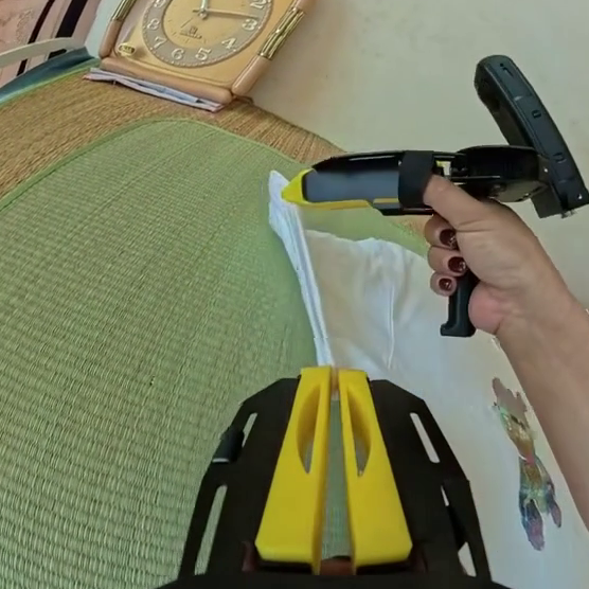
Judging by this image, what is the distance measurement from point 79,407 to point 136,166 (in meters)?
0.30

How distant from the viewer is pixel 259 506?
60 mm

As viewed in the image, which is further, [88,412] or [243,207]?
[243,207]

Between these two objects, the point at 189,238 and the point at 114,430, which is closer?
the point at 114,430

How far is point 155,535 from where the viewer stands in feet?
0.39

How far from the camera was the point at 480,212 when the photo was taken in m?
0.15

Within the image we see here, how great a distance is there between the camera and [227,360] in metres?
0.22

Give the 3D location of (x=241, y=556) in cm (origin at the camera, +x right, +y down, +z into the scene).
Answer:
(-1.4, 5.6, 4.8)

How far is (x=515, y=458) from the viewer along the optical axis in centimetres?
28.0

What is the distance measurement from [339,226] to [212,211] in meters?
0.19

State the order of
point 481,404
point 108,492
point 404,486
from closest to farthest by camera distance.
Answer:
point 404,486
point 108,492
point 481,404

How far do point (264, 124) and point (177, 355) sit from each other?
1.907ft

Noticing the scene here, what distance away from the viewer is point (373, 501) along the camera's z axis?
5.8 centimetres

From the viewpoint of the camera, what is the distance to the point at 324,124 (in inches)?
27.66

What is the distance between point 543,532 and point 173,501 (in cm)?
44.6

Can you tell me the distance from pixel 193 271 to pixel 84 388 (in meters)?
0.14

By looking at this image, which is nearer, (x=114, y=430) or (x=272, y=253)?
(x=114, y=430)

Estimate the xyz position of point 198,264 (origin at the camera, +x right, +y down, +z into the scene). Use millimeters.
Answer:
(-87, -30, 273)

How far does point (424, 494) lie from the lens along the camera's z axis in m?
0.06

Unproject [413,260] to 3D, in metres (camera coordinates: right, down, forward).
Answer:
(0.190, -0.062, 0.464)

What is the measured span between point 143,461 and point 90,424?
4.1 cm

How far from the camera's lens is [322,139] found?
28.10 inches

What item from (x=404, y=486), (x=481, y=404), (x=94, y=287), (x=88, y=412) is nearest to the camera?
(x=404, y=486)
